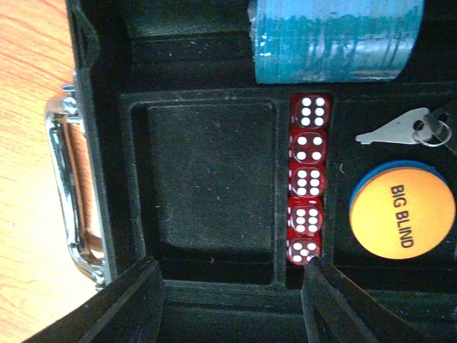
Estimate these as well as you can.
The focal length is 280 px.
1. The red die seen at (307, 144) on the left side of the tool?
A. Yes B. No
B
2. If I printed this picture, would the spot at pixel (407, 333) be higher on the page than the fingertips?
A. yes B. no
B
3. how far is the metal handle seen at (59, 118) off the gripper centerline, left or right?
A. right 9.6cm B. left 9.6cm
B
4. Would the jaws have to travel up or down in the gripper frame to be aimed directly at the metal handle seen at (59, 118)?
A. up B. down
A
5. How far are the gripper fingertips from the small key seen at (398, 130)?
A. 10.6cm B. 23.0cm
A
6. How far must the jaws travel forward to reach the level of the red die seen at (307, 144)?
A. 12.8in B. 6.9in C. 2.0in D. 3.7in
C
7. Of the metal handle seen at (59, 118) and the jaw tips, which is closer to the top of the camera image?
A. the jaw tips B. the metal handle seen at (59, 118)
B
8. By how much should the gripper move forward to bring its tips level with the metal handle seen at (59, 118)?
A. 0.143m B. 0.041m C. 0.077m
C
